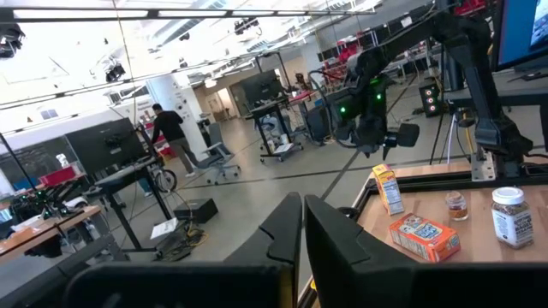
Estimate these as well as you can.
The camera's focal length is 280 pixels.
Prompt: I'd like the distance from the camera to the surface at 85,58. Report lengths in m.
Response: 4.252 metres

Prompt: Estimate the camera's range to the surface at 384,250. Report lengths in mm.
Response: 64 millimetres

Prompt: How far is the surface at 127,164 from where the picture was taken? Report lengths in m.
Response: 2.451 metres

